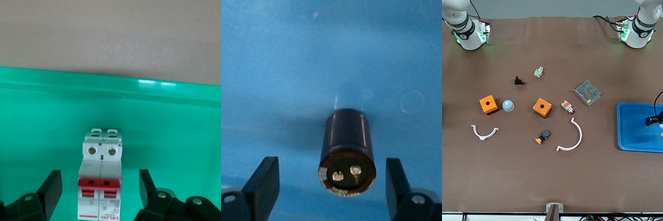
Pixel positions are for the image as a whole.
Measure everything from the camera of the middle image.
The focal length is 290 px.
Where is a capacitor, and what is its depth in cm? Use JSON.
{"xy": [347, 151], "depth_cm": 14.7}
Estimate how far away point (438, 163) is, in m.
0.202
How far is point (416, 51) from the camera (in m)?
0.176
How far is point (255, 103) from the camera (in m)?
0.186
